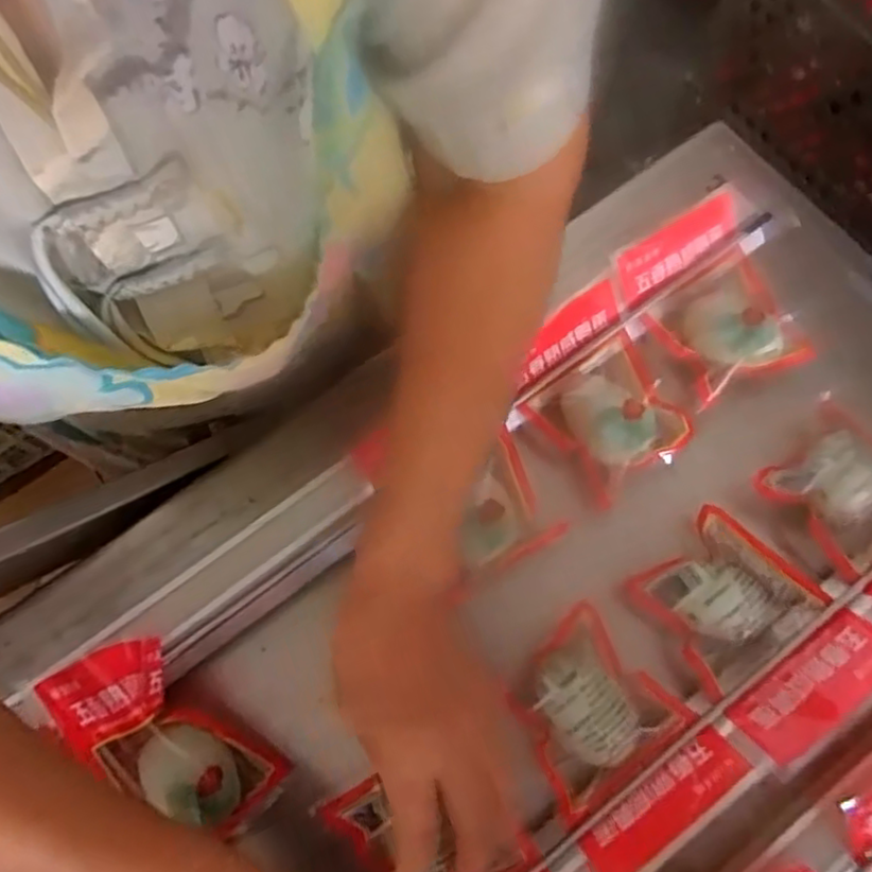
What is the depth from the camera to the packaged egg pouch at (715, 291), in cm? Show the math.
Opposite edges: (682, 213), (782, 372)
Physical span across the view: about 11.8 cm
Span in pixels = sqrt((782 - 682)^2 + (372 - 213)^2) = 188 px
Focal length: about 690 px
Depth = focal length * physical span / span in pixels = 690 * 11.8 / 188 = 43.3 cm
